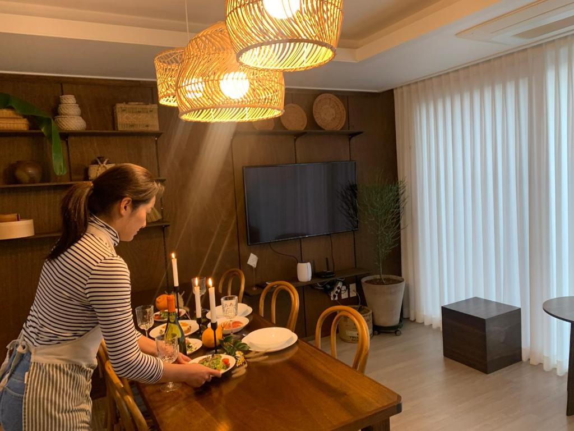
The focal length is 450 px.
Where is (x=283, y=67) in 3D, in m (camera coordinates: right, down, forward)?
(-0.01, -0.53, 1.62)

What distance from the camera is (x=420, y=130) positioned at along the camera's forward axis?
4.48 m

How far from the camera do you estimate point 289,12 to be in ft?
4.41

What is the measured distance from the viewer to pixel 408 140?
182 inches

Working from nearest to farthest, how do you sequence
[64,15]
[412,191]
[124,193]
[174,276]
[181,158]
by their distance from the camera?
1. [124,193]
2. [174,276]
3. [64,15]
4. [181,158]
5. [412,191]

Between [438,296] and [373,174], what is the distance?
4.60 feet

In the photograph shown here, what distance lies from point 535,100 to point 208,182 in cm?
268

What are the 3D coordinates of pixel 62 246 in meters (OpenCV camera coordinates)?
(-0.73, 0.10, 1.48)

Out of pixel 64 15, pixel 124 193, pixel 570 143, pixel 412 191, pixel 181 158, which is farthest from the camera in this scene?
pixel 412 191

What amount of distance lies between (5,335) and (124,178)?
255cm

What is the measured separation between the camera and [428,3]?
2.89 m

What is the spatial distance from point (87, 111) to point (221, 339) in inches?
91.7

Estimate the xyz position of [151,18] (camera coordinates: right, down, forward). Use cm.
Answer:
(-86, -125, 287)

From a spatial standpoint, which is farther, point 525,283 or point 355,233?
point 355,233

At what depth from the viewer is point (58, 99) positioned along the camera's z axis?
11.1ft

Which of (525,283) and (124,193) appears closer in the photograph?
(124,193)

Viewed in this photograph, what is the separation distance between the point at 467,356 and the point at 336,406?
8.01ft

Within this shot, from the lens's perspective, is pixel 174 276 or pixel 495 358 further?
pixel 495 358

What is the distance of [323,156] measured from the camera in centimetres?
447

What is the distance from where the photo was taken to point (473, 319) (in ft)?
11.3

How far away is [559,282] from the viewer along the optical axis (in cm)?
339

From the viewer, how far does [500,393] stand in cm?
313

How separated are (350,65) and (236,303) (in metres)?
2.22
